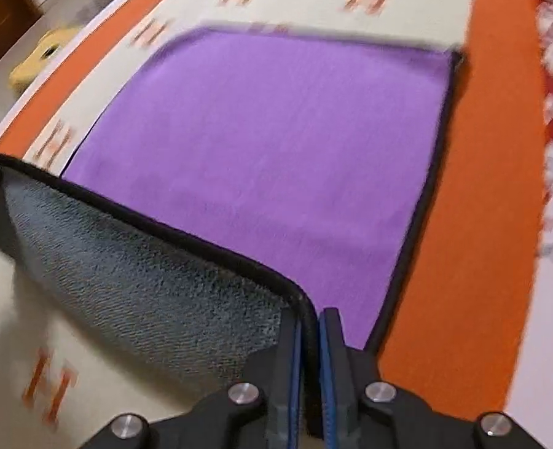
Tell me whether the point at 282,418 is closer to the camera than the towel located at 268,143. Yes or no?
yes
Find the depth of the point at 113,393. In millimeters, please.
Looks like 205 mm.
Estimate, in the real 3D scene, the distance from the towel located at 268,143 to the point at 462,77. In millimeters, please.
That's roughly 170 mm.
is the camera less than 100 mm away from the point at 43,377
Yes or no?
no
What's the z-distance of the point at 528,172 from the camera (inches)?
Approximately 8.5 in.
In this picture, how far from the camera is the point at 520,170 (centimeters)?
About 21.8 cm from the camera.
